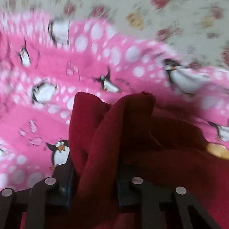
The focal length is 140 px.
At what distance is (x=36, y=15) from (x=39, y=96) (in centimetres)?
16.1

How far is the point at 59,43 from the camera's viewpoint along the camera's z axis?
0.198m

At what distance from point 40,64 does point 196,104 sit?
0.267m

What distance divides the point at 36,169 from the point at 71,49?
0.180 m

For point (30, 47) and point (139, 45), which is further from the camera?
point (30, 47)

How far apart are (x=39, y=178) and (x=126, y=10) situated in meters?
0.254

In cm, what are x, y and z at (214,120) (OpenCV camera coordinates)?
(13.6, 0.7, 16.1)

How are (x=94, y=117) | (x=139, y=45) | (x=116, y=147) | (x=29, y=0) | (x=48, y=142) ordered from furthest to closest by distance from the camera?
1. (x=29, y=0)
2. (x=48, y=142)
3. (x=139, y=45)
4. (x=94, y=117)
5. (x=116, y=147)

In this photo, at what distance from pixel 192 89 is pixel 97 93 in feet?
0.446

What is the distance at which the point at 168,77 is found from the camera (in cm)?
15.9

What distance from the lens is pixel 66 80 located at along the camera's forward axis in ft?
0.767

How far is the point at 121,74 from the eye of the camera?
19.0 cm

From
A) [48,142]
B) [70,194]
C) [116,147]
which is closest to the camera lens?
[70,194]

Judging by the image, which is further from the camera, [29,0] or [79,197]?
[29,0]

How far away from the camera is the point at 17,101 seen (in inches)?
9.03

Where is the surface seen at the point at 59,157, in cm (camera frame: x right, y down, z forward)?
(-7.0, 5.6, 17.1)

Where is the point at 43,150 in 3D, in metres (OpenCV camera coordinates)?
(-0.095, 0.050, 0.174)

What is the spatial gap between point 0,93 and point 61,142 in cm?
18.1

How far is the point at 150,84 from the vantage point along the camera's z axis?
0.591 feet

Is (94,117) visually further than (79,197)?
Yes

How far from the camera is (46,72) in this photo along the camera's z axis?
0.792ft

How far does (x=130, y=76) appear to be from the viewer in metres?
0.187

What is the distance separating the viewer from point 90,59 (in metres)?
0.200
